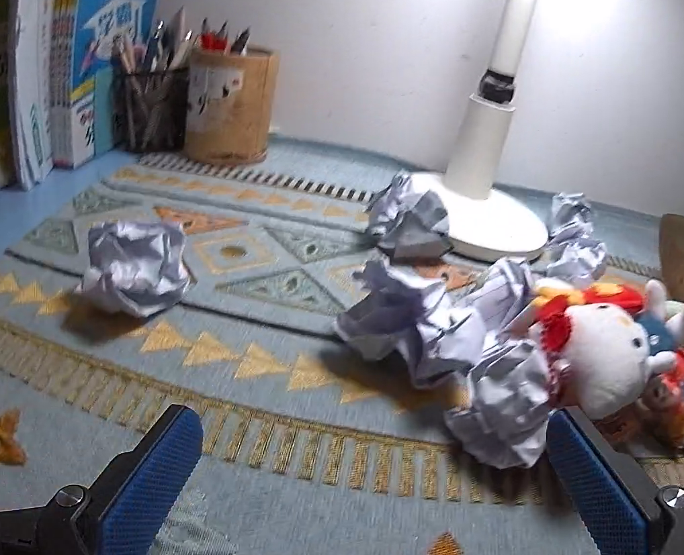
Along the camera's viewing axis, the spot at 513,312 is 22.4 centimetres out.
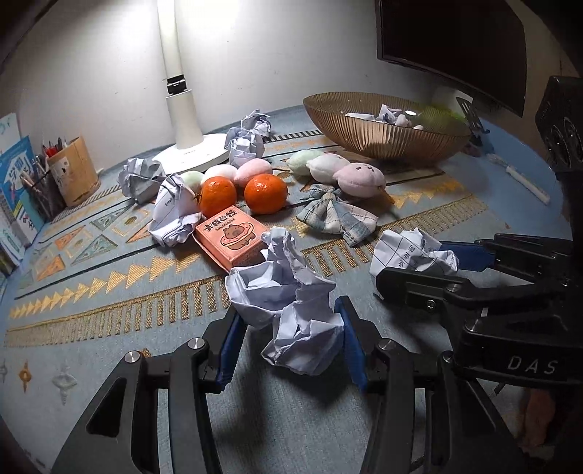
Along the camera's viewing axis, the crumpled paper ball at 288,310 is 9.7 centimetres out.
